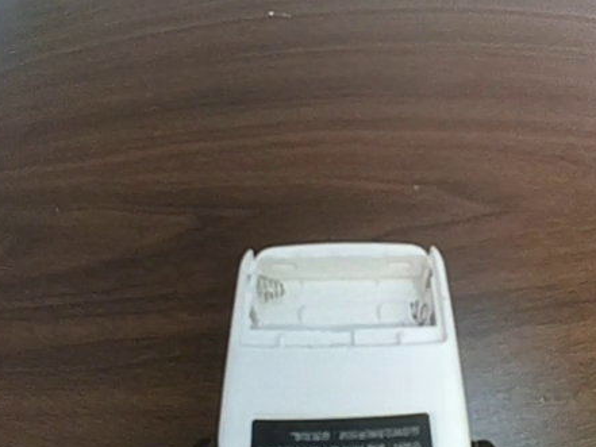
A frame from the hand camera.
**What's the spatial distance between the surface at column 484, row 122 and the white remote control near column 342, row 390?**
about 124 millimeters

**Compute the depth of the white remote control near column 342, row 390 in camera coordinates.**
about 92 millimeters

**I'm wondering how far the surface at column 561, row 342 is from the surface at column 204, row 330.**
about 102 millimeters

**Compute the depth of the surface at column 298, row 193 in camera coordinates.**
about 151 millimeters

